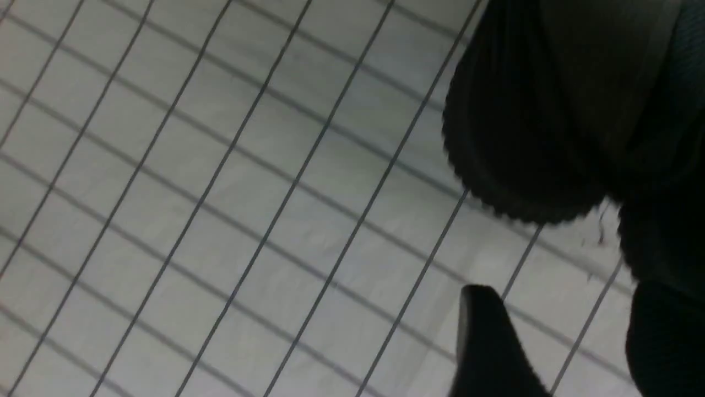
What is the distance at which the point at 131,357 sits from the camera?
12.48 inches

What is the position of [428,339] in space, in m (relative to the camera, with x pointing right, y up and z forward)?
(0.044, -0.080, 0.291)

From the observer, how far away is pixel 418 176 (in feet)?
1.00

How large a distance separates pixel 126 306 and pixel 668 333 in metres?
0.31

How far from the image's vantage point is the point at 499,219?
292 millimetres

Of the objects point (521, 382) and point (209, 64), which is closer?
point (521, 382)

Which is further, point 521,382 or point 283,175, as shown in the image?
point 283,175

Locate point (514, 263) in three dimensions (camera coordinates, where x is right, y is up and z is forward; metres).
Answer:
(0.093, -0.035, 0.288)

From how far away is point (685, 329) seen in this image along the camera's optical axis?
10.0 cm

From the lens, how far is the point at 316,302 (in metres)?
0.31

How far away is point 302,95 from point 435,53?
0.291 ft

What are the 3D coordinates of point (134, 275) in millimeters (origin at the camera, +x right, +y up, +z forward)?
(-141, -47, 323)

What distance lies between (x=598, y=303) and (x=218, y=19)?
11.69 inches

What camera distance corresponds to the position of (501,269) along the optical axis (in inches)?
11.36

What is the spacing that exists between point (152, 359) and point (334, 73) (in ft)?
0.71

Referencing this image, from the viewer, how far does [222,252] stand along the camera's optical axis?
32.0 centimetres

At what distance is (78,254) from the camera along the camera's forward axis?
331mm

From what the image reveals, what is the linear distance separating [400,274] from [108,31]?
0.26m

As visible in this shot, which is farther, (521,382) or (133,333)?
(133,333)

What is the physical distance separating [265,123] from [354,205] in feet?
0.27

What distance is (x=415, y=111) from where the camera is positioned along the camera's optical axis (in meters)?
0.31
